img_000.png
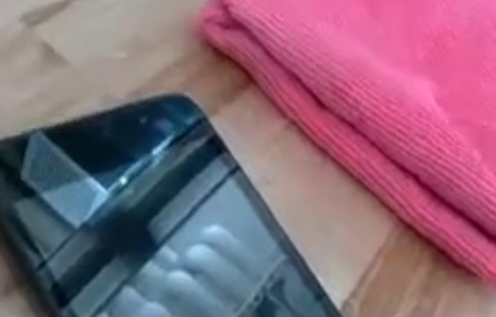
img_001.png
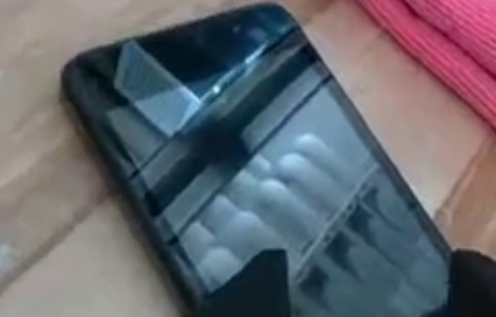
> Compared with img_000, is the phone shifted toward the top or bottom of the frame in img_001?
top
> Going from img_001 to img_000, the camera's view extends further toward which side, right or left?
right
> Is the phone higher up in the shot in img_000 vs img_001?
no
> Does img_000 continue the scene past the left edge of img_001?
no
